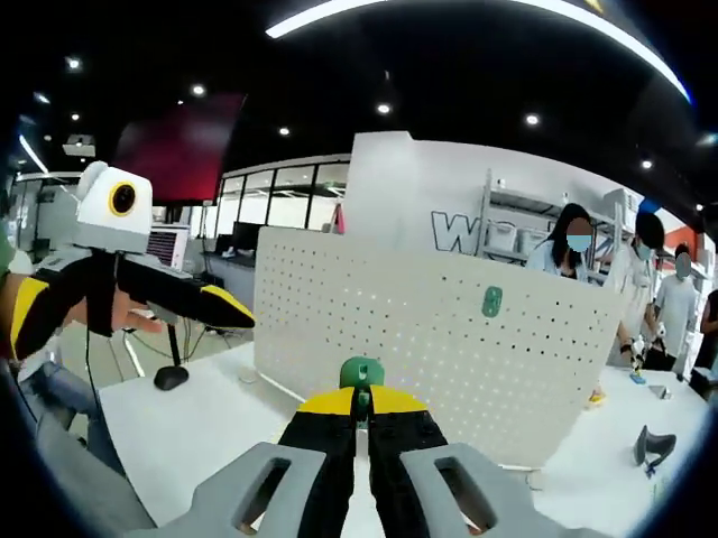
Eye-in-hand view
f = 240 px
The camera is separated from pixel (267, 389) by 48.7 cm.
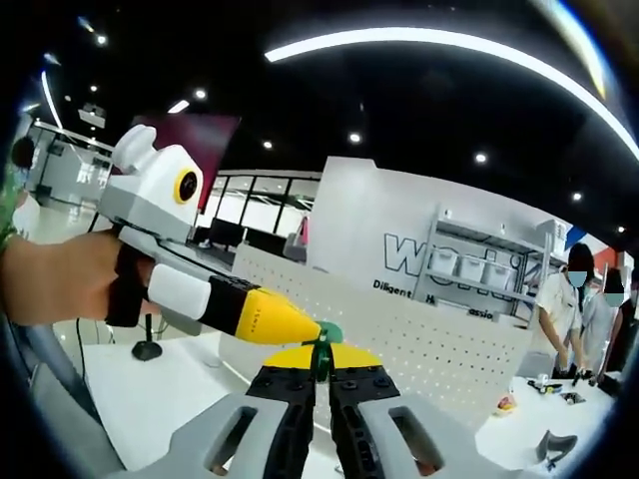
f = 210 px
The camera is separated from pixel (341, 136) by 292.4 cm.
